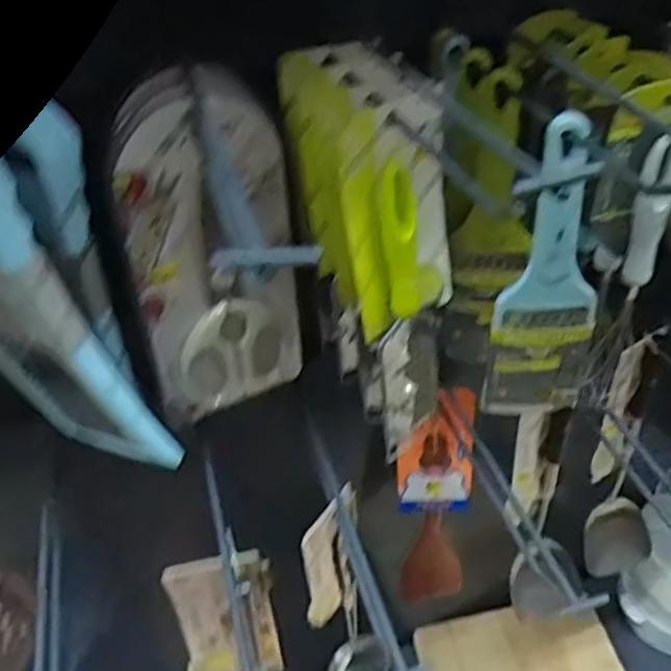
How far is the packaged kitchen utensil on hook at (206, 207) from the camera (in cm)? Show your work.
Edges: (177, 64), (220, 410)
Actual size across the view ≈ 25.6 cm
Apparent size = sqrt((220 - 177)^2 + (410 - 64)^2) = 349 px
Focal length ≈ 730 px
Depth = focal length * actual size / apparent size = 730 * 25.6 / 349 = 53.5 cm
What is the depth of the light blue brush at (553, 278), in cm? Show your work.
Edges: (584, 114), (519, 414)
Actual size across the view ≈ 21.0 cm
Apparent size = sqrt((584 - 519)^2 + (414 - 114)^2) = 307 px
Depth = focal length * actual size / apparent size = 730 * 21.0 / 307 = 49.9 cm
